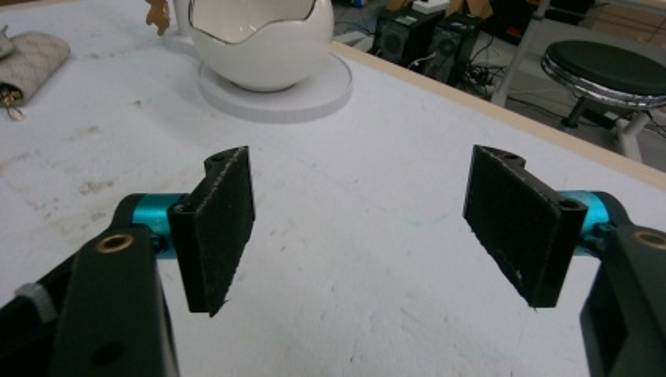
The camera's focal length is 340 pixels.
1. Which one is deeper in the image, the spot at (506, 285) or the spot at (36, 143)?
spot at (36, 143)
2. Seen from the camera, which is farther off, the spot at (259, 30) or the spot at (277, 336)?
spot at (259, 30)
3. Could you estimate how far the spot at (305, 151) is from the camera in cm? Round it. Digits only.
30
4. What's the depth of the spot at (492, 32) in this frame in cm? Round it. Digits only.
259
